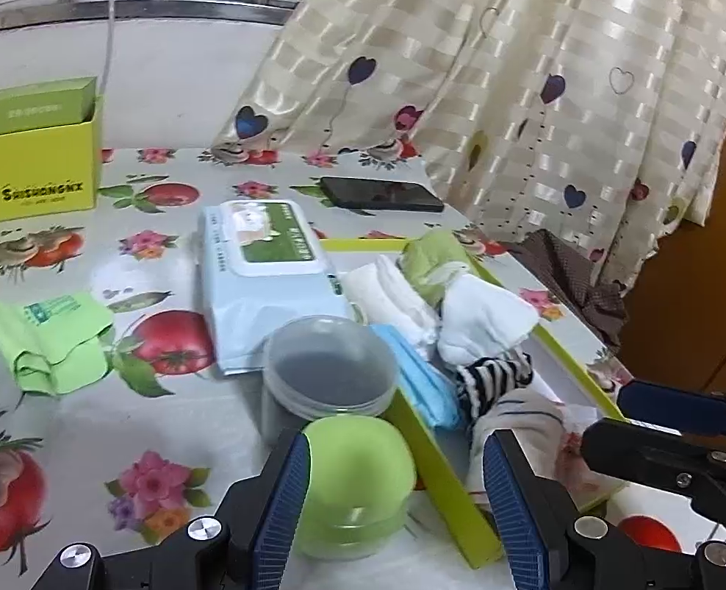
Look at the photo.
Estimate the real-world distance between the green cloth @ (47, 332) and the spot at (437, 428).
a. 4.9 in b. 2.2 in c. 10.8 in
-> c.
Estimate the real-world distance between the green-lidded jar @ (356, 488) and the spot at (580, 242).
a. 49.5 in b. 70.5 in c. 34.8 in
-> c.
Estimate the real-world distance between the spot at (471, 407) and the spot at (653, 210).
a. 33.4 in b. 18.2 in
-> a.
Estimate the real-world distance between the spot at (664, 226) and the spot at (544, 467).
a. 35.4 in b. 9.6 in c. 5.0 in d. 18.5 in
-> a.
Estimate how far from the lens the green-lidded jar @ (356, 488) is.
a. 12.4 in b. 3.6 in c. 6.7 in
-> c.
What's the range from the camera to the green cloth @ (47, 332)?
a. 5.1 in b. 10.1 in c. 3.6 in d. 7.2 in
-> b.
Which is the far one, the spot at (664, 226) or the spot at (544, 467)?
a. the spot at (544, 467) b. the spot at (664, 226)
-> b.
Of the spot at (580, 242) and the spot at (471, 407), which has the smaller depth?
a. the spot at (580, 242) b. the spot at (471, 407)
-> b.
